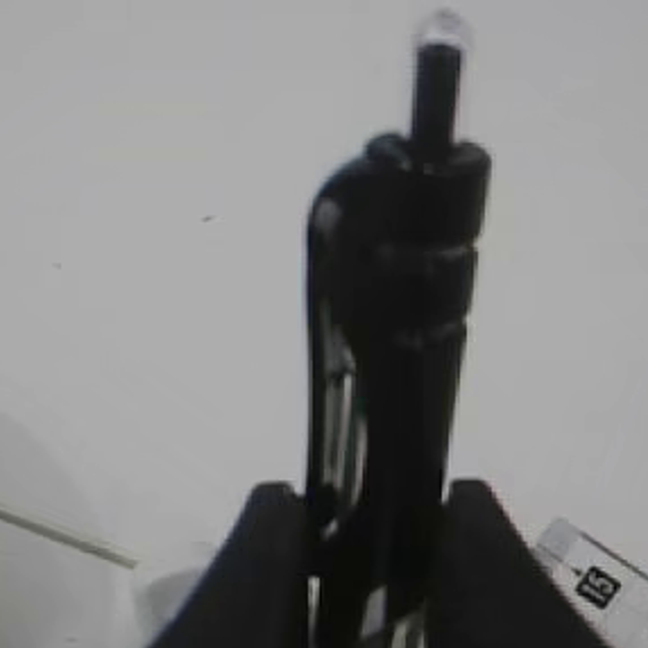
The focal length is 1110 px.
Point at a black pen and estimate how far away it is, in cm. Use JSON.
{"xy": [413, 279], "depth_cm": 10.0}
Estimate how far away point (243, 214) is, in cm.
47.5
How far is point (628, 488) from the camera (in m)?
0.355
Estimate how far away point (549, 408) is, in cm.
38.5
